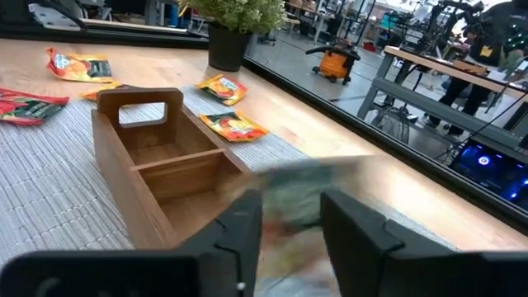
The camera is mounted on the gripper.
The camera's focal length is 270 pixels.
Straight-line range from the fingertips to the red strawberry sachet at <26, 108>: 29.5 cm.
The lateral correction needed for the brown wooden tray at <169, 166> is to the left.
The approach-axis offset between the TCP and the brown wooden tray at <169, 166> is 7.3 cm.
